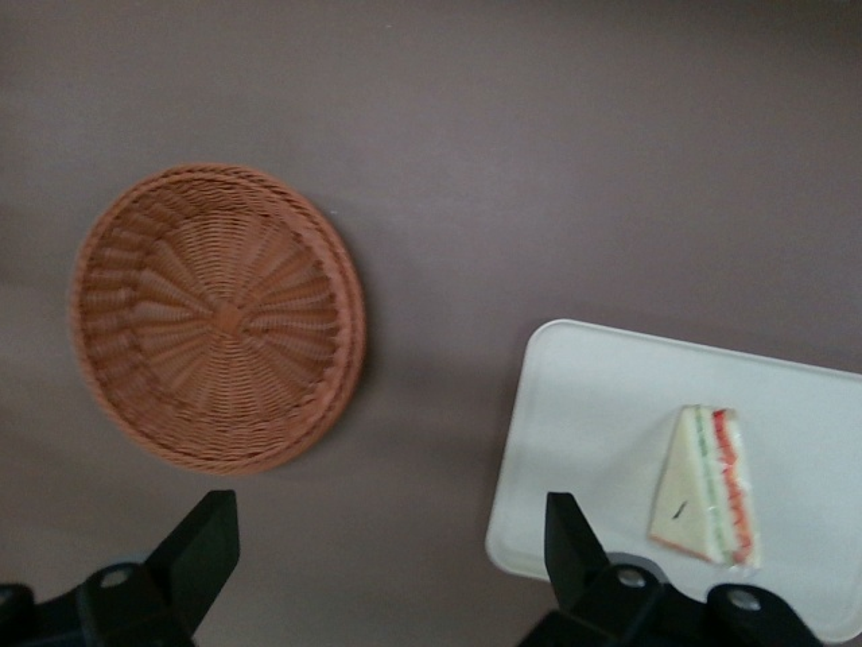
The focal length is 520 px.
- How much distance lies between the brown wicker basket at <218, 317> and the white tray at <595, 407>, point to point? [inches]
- 15.3 inches
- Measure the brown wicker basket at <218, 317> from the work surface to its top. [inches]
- 2.3 inches
